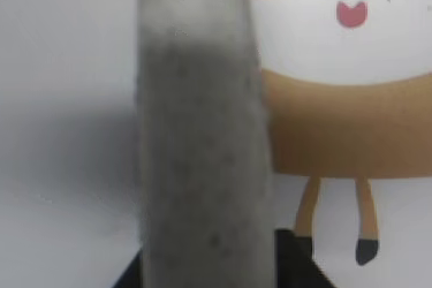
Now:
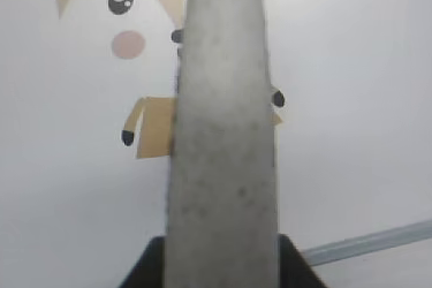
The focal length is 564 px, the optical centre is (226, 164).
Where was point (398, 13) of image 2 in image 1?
out of view
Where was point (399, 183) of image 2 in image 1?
out of view
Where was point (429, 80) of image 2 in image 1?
out of view
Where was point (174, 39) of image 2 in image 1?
out of view
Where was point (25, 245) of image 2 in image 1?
[4, 247]
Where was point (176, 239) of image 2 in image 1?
moved
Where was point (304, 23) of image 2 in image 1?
out of view
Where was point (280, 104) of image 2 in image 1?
out of view
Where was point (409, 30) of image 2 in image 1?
out of view
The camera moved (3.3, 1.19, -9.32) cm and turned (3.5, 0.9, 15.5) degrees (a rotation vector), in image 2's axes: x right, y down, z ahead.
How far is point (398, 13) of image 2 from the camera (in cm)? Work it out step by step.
In image 1: out of view, so can't triangulate
Depth ≈ 21.9 cm
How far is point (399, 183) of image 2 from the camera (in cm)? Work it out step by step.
In image 1: out of view, so can't triangulate
Depth ≈ 23.3 cm
